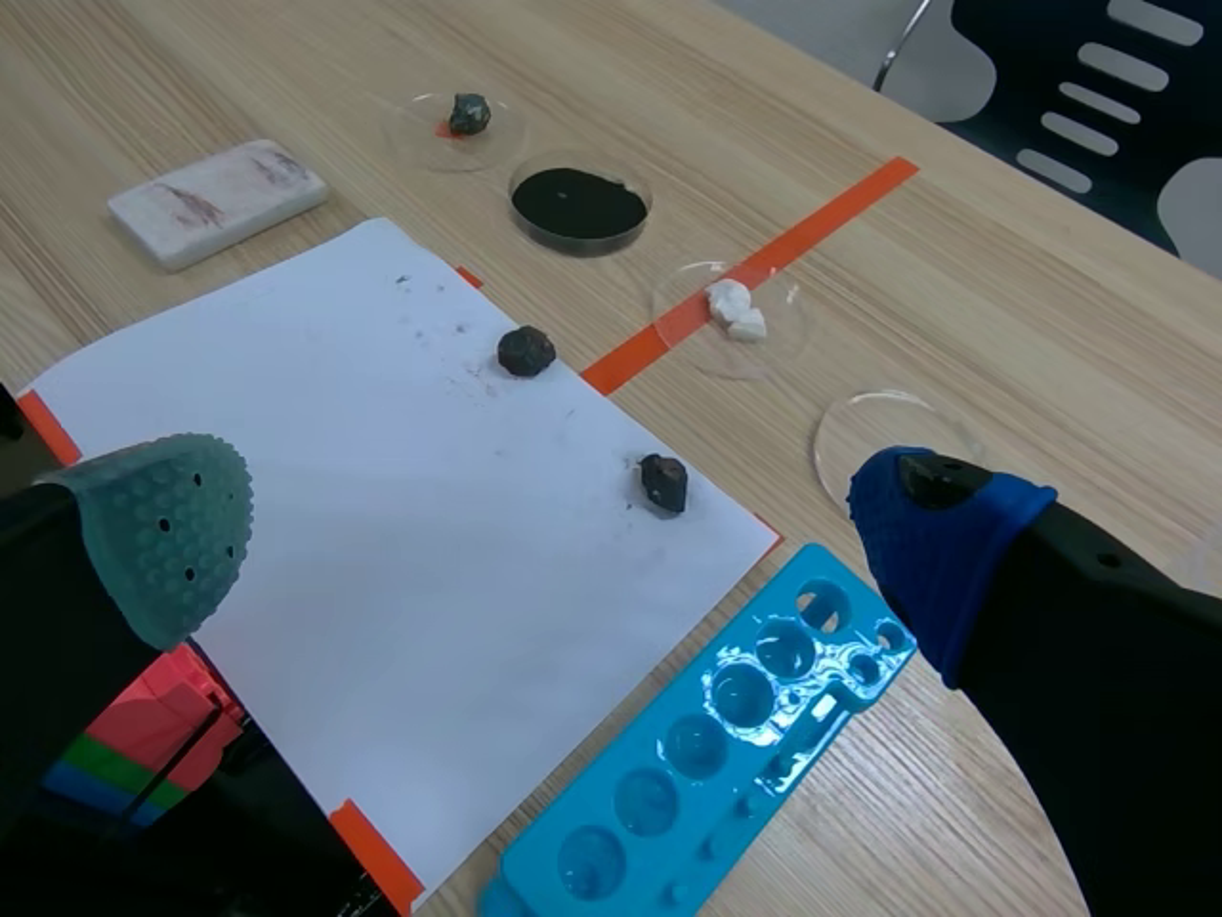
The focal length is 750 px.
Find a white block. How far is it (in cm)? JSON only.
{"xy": [231, 195], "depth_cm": 41.9}
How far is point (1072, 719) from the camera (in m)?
0.077
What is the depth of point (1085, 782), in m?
0.075
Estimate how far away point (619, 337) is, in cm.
40.9
